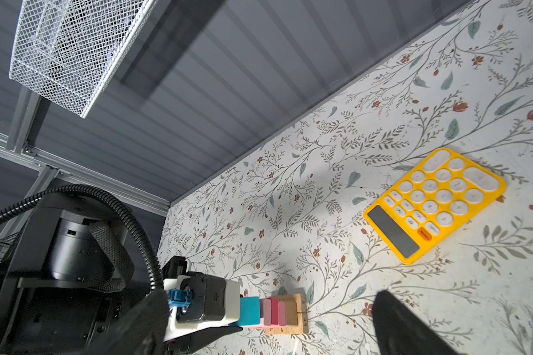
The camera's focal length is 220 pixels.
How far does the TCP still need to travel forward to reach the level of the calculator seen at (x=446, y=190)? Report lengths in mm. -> 174 millimetres.
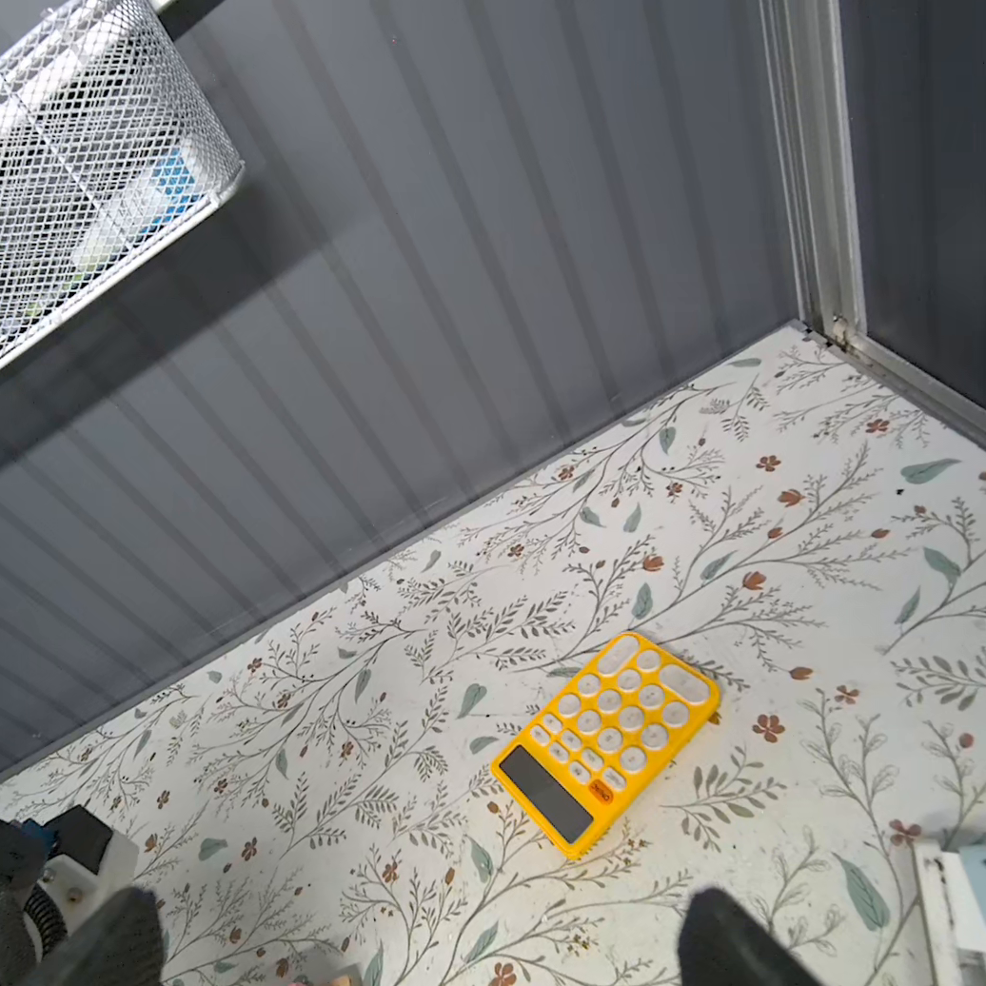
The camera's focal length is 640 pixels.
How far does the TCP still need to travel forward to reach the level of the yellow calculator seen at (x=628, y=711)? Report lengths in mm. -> 271 millimetres.
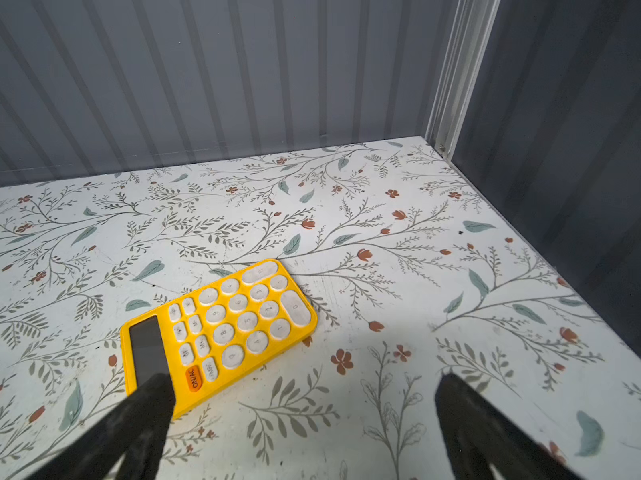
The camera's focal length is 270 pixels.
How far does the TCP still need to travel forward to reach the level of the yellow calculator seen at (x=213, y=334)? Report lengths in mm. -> 93 millimetres.
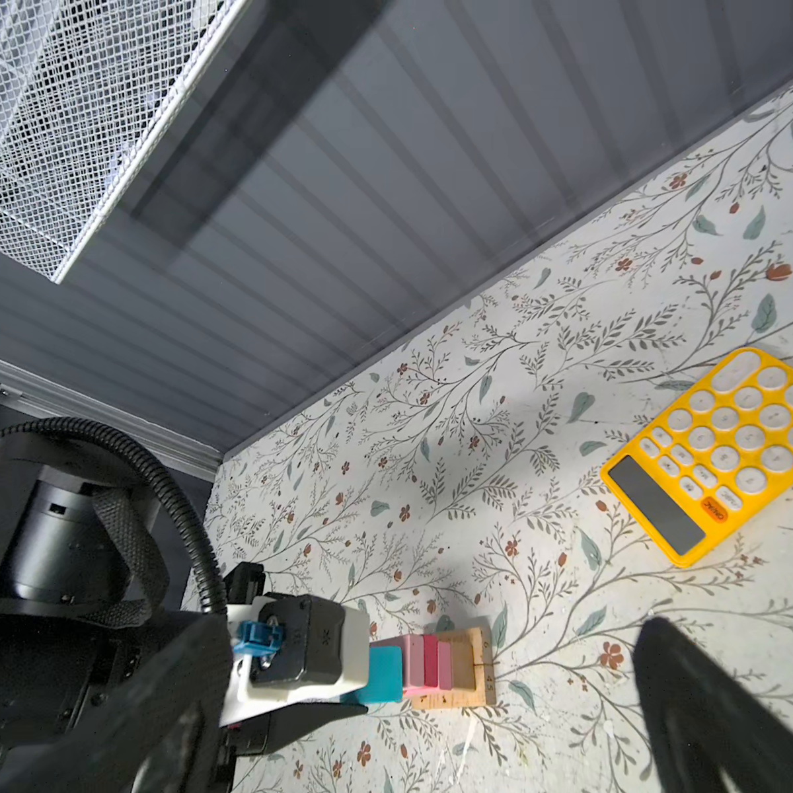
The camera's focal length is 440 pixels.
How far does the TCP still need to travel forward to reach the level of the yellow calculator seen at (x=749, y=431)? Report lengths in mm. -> 185 millimetres.
